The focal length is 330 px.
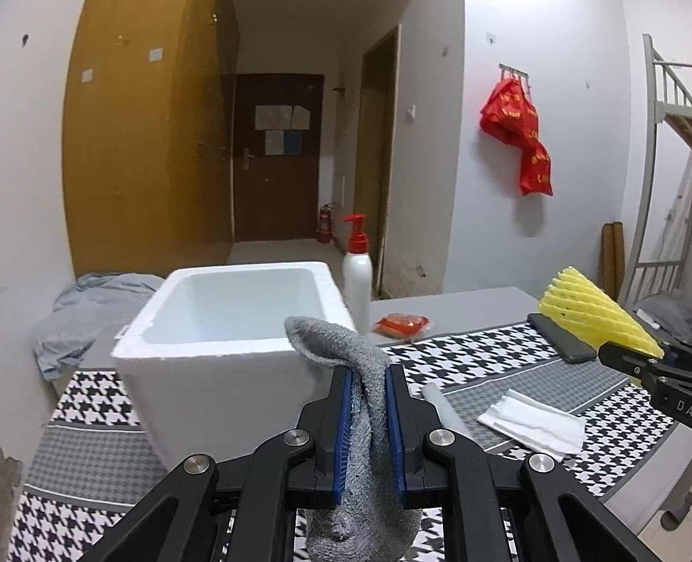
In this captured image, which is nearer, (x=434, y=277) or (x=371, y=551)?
(x=371, y=551)

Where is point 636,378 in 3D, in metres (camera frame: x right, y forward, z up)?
(0.204, 0.155, -0.069)

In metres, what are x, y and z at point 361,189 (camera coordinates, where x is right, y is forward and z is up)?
(0.136, 2.892, 0.829)

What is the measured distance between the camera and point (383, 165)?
251.3 cm

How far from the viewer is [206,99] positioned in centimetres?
180.6

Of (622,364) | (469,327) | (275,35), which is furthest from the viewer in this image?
(275,35)

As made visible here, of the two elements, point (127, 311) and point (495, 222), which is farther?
point (495, 222)

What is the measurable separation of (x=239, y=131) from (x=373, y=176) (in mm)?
1779

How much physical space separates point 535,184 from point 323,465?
1.733 meters

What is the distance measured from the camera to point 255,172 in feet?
11.846

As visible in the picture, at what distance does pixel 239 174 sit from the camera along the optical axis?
3.568 meters

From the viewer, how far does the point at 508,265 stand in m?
1.639

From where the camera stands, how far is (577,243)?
1.733 m

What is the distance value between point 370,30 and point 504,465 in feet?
10.355

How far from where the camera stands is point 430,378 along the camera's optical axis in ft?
1.394

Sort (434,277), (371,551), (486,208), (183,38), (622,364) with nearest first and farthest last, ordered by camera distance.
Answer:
(371,551)
(622,364)
(183,38)
(486,208)
(434,277)

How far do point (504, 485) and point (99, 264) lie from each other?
1.686m

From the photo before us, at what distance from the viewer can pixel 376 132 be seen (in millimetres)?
2680

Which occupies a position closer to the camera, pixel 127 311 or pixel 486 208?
pixel 127 311

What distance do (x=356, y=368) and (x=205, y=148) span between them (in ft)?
7.381

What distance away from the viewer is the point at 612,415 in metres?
0.312

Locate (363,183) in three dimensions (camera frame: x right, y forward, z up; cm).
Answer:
(14.9, 286.5, 88.8)

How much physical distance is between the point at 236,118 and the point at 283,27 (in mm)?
1230
